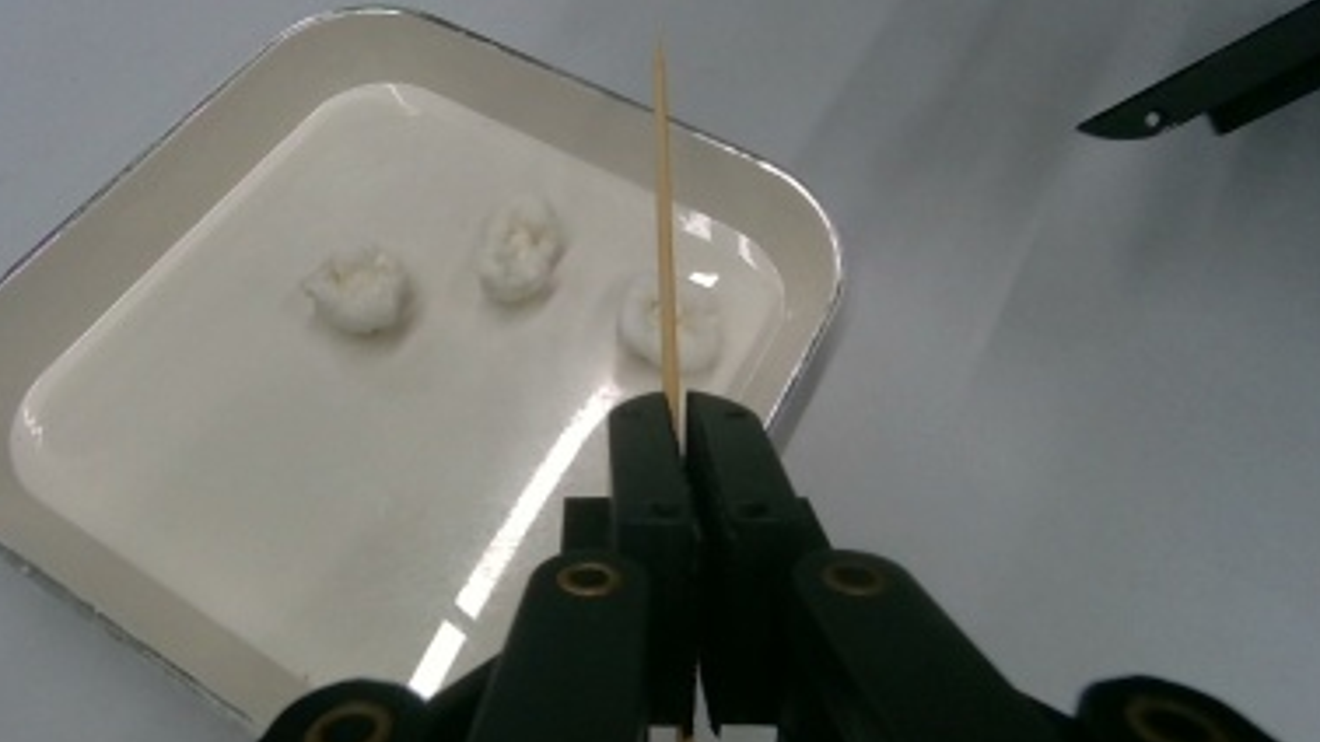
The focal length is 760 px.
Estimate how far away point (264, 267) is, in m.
0.177
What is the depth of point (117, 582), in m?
0.138
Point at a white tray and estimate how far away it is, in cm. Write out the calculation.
Position in the image: (281, 488)
Edge pixels: (123, 633), (519, 56)
Apparent span = √((519 − 123)² + (633 − 56)²) = 700 px
True span ≈ 15.0 cm
Depth = focal length × true span / apparent span = 760 × 15.0 / 700 = 16.3 cm
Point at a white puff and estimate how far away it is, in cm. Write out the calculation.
Position in the image: (355, 285)
Edge pixels: (328, 259), (392, 324)
Apparent span = √((392 − 328)² + (324 − 259)²) = 91 px
True span ≈ 2.0 cm
Depth = focal length × true span / apparent span = 760 × 2.0 / 91 = 16.7 cm
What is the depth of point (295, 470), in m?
0.155
